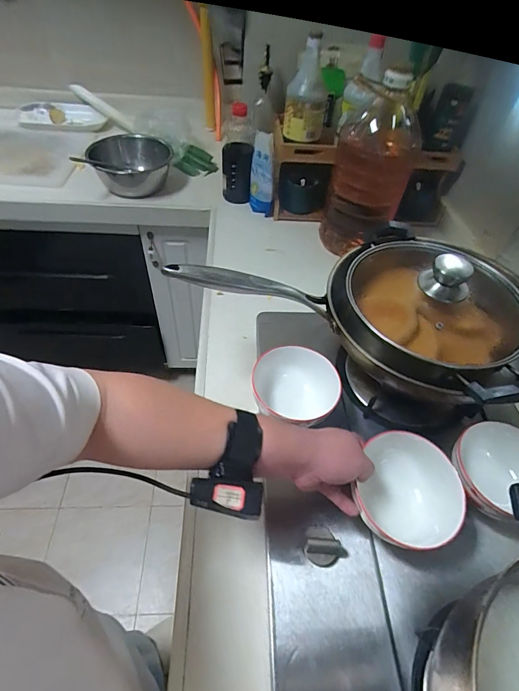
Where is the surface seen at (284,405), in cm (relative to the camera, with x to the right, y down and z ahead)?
(4.0, 9.7, 59.8)

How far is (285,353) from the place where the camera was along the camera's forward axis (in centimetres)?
55.5

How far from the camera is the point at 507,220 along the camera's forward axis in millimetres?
715

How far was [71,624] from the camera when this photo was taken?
30.0 centimetres

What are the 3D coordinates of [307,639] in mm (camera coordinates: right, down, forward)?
(51, 316, 398)

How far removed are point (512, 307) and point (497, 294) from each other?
29 millimetres

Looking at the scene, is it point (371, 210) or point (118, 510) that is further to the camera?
point (118, 510)

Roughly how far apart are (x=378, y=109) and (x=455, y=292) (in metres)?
0.416

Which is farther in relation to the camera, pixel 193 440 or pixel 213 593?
pixel 213 593

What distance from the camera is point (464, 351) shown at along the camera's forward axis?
1.702 ft

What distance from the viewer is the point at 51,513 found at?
1.085 metres

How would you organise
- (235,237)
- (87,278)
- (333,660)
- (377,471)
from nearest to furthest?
(333,660) → (377,471) → (235,237) → (87,278)

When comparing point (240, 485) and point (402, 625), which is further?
point (402, 625)

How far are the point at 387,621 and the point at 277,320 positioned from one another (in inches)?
18.29

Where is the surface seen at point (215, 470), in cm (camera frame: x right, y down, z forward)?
(-4.3, 12.3, 36.4)

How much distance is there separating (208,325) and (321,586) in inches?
17.03

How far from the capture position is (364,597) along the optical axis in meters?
0.428

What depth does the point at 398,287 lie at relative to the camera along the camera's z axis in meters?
0.547

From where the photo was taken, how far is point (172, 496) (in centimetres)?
116.8

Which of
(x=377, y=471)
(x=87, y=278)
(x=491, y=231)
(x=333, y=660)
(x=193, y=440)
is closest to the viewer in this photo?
(x=193, y=440)

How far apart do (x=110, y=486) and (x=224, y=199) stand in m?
0.912

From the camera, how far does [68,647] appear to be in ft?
0.909

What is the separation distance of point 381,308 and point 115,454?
0.404 metres
